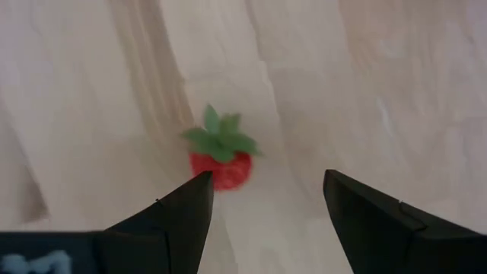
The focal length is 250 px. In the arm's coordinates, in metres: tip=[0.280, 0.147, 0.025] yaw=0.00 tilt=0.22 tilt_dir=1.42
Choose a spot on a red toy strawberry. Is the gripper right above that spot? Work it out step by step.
Red toy strawberry: at (221, 155)
Where the gripper would land: (261, 163)
Error right in the picture ~ -0.021 m
Error up in the picture ~ 0.010 m
Picture right, in the arm's axes = (cos(yaw), sin(yaw)) = (cos(0.00), sin(0.00)) = (1.000, 0.000)
Picture up, in the arm's axes = (-sin(yaw), cos(yaw)) = (0.000, 1.000)
Move = error right * picture right + error up * picture up = -0.021 * (1.000, 0.000) + 0.010 * (0.000, 1.000) = (-0.021, 0.010) m
New position = tip + move = (0.280, 0.147) + (-0.021, 0.010) = (0.259, 0.157) m
Distance to move = sqrt((-0.021)**2 + 0.010**2) = 0.023 m
Lined up (within 0.02 m)? 0.023 >= 0.02, so no
